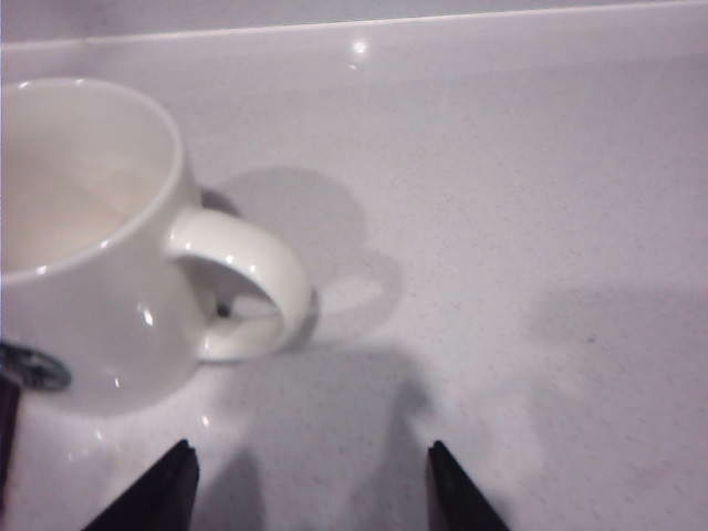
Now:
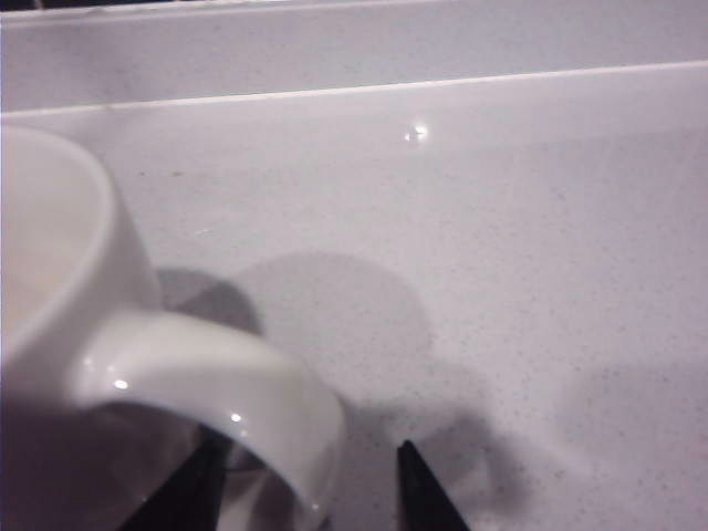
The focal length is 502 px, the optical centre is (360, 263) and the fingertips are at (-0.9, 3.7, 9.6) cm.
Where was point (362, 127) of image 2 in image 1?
[316, 62]
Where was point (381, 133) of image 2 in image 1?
[331, 67]
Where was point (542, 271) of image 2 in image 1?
[457, 182]
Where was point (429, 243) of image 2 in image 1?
[374, 161]
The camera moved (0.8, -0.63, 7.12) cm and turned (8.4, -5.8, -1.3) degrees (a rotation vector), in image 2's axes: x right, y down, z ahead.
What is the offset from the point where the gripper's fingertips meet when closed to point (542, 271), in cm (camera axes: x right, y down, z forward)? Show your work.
Same point in image 1: (457, 182)
Lens distortion: small
Without the rotation = (457, 182) rotated by (-8.4, 5.8, 1.3) degrees = (510, 258)
Shift in x = 510 - 542 = -32 px
Pixels from centre = 510 - 360 = 150 px
Depth = (focal length × move right - pixels from centre × move ahead) / shift = (502 × 0.8 - 150 × 7.12) / (-32) = (401.6 - 1068) / (-32) = -666.4 / (-32) = 20.8 cm
Right of the camera = (x - centre x) × depth / focal length = (542 - 360) × 20.8 / 502 = 7.5 cm
Down from the camera = (y - centre y) × depth / focal length = (271 - 263) × 20.8 / 502 = 0.3 cm
Offset = (right, down, depth) - fingertips = (7.5, 0.3, 20.8) - (-0.9, 3.7, 9.6) = (8.4, -3.4, 11.2) cm
Between the fingers? no
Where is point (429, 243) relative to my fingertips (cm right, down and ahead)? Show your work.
Same point in image 1: (374, 161)
Lens distortion: small
Without the rotation = (374, 161) rotated by (-8.4, 5.8, 1.3) degrees = (426, 236)
Shift in y = 236 - 243 = -7 px, too small to triangulate
Estimated depth ≈ 21.9 cm
Right of the camera = (x - centre x) × depth / focal length = (429 - 360) × 21.9 / 502 = 3.0 cm
Down from the camera = (y - centre y) × depth / focal length = (243 - 263) × 21.9 / 502 = -0.9 cm
Offset = (right, down, depth) - fingertips = (3.0, -0.9, 21.9) - (-0.9, 3.7, 9.6) = (3.9, -4.6, 12.3) cm
Between the fingers? no
